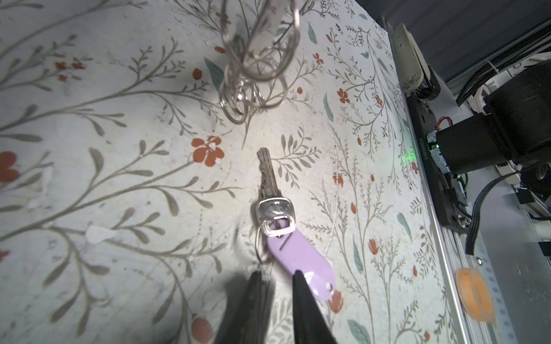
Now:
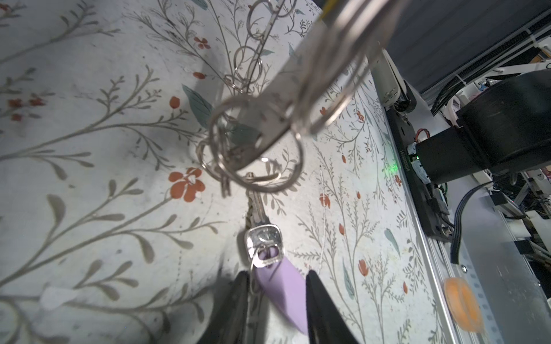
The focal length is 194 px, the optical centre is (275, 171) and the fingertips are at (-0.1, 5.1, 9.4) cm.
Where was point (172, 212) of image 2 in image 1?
[194, 174]
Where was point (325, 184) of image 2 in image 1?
[338, 164]
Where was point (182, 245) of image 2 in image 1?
[203, 204]
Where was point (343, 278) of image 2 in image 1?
[352, 253]
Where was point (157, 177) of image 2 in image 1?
[181, 141]
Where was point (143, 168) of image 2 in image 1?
[169, 132]
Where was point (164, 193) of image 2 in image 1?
[187, 156]
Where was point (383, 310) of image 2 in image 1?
[391, 288]
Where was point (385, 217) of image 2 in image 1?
[399, 202]
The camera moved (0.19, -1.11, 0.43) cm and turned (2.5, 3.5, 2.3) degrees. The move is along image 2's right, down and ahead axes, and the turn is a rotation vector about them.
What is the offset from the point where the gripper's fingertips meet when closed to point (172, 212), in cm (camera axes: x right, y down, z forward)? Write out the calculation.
Same point in image 1: (194, 174)
Lens distortion: small, but non-square pixels can throw off triangulation
Depth ≈ 9.4 cm
Right of the camera = (x - centre x) × depth / focal length = (172 - 275) × 9.4 / 194 = -5.0 cm
Down from the camera = (y - centre y) × depth / focal length = (212 - 171) × 9.4 / 194 = 2.0 cm
Offset = (right, down, depth) - fingertips = (-5.0, 2.0, 9.4) - (-0.1, 5.1, 9.4) = (-4.9, -3.1, 0.0) cm
Between the fingers? no
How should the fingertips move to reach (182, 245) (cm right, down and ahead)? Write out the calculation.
Same point in image 1: (203, 204)
Lens distortion: small, but non-square pixels can throw off triangulation
Depth ≈ 9.1 cm
Right of the camera ≈ -4.4 cm
Down from the camera ≈ 3.2 cm
Offset = (right, down, depth) - fingertips = (-4.4, 3.2, 9.1) - (-0.1, 5.1, 9.4) = (-4.3, -1.9, -0.3) cm
Between the fingers? maybe
